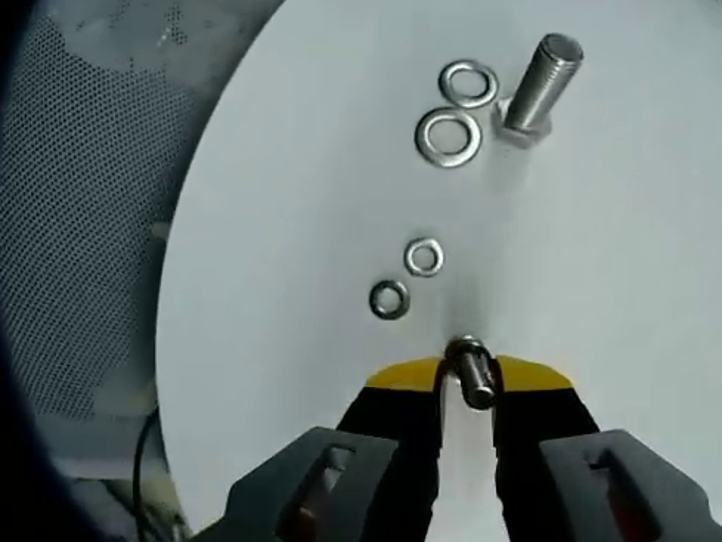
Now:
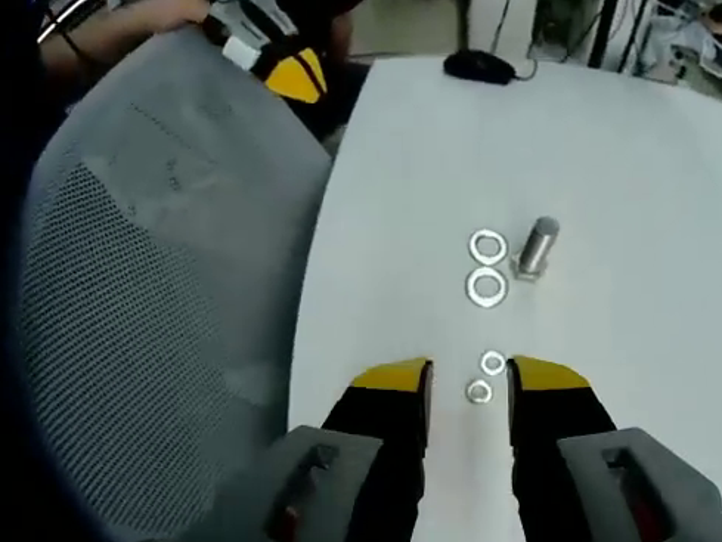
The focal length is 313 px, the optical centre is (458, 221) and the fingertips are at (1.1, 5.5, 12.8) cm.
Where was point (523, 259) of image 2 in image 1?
[514, 107]
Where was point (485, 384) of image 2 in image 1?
[404, 288]
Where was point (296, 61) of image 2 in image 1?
out of view
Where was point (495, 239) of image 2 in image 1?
[481, 76]
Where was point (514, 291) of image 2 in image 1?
[489, 152]
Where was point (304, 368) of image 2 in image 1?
[191, 213]
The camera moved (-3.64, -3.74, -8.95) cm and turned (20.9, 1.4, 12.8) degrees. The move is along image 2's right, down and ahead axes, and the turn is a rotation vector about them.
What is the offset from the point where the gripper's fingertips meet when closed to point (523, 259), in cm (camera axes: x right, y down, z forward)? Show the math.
Match in image 1: (514, 107)
Lens distortion: too large to triangulate
Estimated depth ≈ 25.4 cm
Right of the camera = (x − centre x) × depth / focal length = (523 − 458) × 25.4 / 313 = 5.3 cm
Down from the camera = (y − centre y) × depth / focal length = (259 − 221) × 25.4 / 313 = 3.1 cm
Offset = (right, down, depth) − fingertips = (5.3, 3.1, 25.4) − (1.1, 5.5, 12.8) = (4.2, -2.4, 12.6) cm
Between the fingers? no
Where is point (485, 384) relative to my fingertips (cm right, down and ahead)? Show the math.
Match in image 1: (404, 288)
Lens distortion: large, but it has little effect on this depth
With the camera's turn undone = (404, 288) rotated by (-20.9, -1.4, -12.8) degrees = (419, 438)
Parallax in x = 419 − 485 = -66 px
Pixels from centre = 419 − 458 = -39 px
Depth = (focal length × move right − pixels from centre × move ahead) / parallax = (313 × (-3.64) − (-39) × (-8.95)) / (-66) = (-1139.32 − 349.05) / (-66) = -1488.37 / (-66) = 22.6 cm
Right of the camera ≈ 2.1 cm
Down from the camera ≈ 13.1 cm
Offset = (right, down, depth) − fingertips = (2.1, 13.1, 22.6) − (1.1, 5.5, 12.8) = (1.0, 7.6, 9.8) cm
Between the fingers? no
